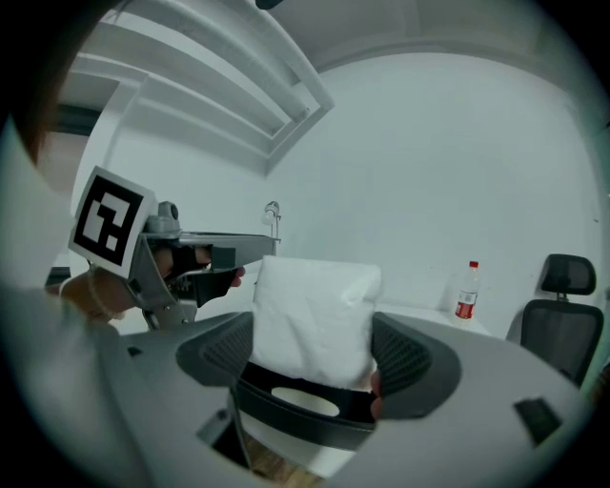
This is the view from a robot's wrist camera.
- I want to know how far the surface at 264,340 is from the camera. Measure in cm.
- 7.8 centimetres
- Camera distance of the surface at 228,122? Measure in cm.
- 70.4 centimetres
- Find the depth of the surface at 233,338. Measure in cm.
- 6.1 centimetres
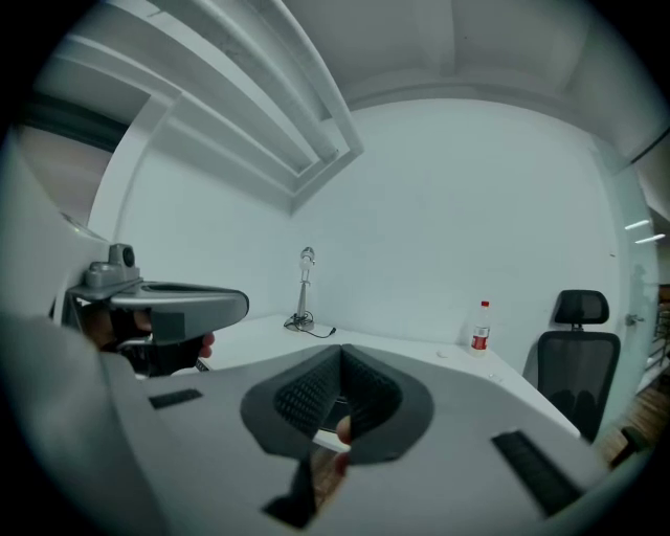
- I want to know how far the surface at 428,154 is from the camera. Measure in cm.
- 73.7 centimetres
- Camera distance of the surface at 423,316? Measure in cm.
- 69.8 centimetres
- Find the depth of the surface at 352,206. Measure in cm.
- 91.0 centimetres
